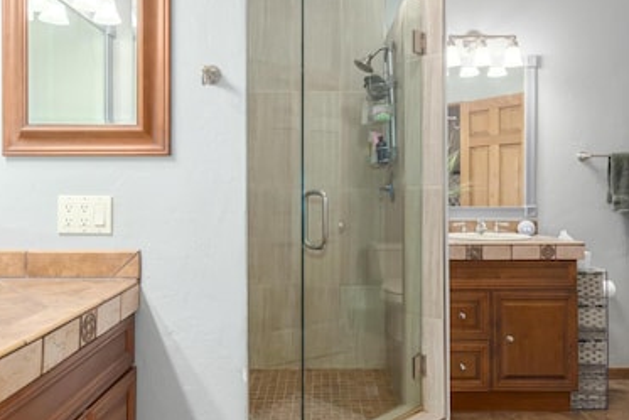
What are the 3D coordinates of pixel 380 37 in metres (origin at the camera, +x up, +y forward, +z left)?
(0.80, 2.39, -0.31)

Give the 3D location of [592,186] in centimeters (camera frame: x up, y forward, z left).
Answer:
(15, 316, -169)

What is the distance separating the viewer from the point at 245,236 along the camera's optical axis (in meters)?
1.53

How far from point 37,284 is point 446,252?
1.61 metres

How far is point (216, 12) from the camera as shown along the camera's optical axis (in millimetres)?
1499

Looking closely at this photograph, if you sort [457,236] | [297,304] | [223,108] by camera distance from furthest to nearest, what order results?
[457,236]
[297,304]
[223,108]

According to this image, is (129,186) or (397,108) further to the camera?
(397,108)

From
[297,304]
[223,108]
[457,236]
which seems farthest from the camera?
[457,236]

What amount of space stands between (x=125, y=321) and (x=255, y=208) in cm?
62

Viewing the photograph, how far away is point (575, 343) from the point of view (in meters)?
2.67

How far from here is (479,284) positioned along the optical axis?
2686 mm

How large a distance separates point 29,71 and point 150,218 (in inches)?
22.0

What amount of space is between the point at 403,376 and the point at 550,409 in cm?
95

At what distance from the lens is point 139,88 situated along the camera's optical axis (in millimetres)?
1502

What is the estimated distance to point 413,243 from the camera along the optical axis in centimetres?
240

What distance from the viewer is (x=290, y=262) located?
2.09m

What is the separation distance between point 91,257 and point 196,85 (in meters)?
0.59

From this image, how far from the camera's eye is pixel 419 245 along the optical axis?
2374 mm

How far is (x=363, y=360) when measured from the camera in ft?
7.63

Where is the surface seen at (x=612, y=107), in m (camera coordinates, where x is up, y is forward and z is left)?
(0.62, 3.13, -1.80)

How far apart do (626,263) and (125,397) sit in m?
2.98

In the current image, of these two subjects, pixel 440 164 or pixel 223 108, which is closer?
pixel 223 108
